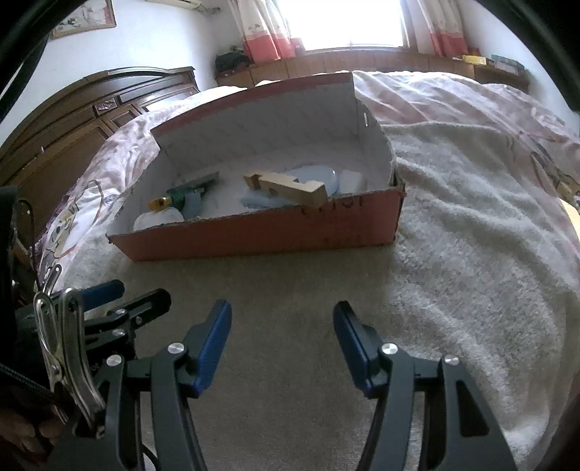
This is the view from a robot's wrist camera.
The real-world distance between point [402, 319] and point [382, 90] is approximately 16.8 inches.
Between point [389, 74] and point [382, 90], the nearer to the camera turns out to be point [382, 90].
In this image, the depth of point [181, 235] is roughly 6.5 inches.
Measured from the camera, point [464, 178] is 6.5 inches away.
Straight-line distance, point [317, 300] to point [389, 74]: 23.9 inches.
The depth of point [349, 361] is 3.3 inches.
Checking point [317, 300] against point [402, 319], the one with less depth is point [402, 319].
